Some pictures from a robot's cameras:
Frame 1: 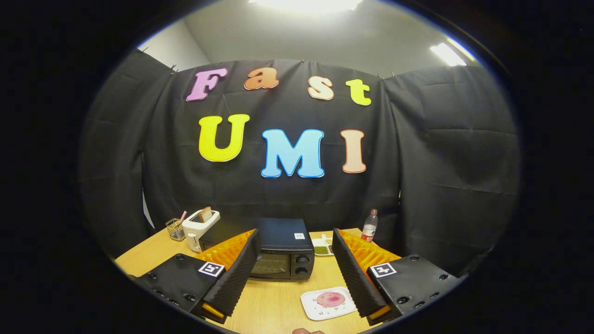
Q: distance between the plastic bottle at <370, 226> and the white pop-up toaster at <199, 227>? 0.706 m.
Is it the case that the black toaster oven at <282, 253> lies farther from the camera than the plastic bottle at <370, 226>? Nope.
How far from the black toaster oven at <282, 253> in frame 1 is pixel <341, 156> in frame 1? 0.696 m.
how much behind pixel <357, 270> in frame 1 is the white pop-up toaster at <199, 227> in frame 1 0.349 m.
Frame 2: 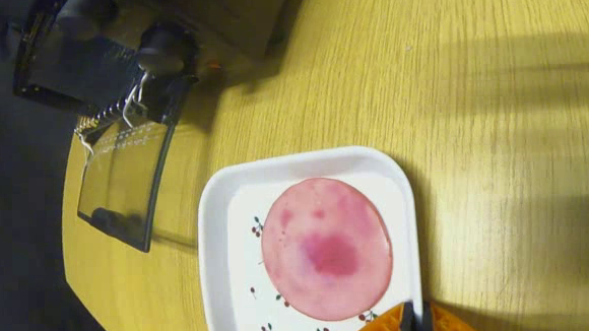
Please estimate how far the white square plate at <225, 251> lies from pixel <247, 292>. 0.035 m.
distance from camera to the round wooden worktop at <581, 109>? 0.097 m.
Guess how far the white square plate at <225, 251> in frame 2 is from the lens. 0.214 m.
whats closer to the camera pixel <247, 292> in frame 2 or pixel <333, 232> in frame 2 Pixel <333, 232> in frame 2.
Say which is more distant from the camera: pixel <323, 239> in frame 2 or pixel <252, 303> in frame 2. Pixel <252, 303> in frame 2.
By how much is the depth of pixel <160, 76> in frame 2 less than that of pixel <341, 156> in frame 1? 0.622 m.
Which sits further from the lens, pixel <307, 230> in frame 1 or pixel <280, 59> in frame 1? Pixel <280, 59> in frame 1.
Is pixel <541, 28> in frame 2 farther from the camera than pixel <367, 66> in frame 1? Nope.
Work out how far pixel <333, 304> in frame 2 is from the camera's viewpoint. 0.154 m.
